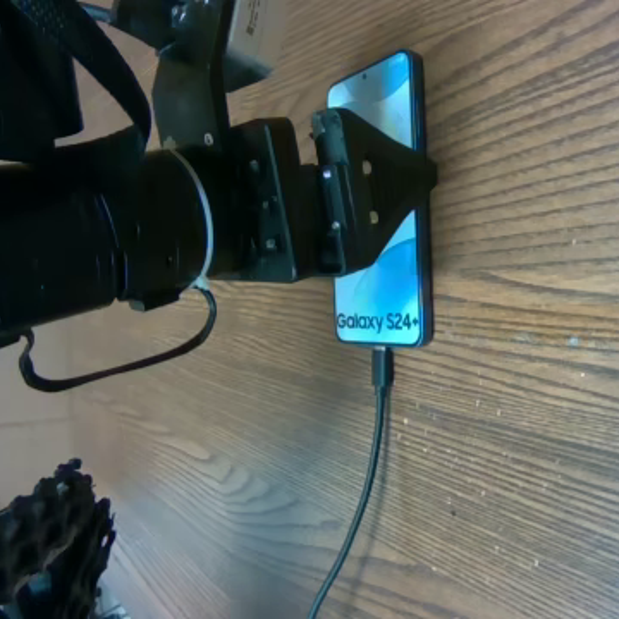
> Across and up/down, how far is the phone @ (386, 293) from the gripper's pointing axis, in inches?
0.2 in left and 1.9 in down
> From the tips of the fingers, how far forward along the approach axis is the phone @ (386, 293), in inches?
8.1 in
